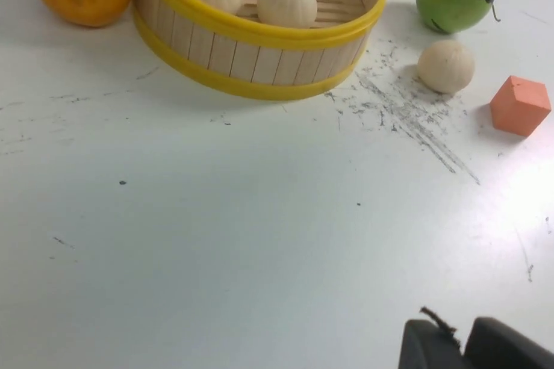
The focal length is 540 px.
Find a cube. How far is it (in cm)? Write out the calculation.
Position in the image: (519, 104)
Edges: (513, 133), (527, 80)
Apparent size = √((527 - 513)² + (133 - 80)²) = 55 px
Real size ≈ 4.8 cm
Distance = focal length · real size / apparent size = 540 · 4.8 / 55 = 47.1 cm
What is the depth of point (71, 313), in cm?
32.4
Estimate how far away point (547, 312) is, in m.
0.39
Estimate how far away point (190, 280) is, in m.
0.35
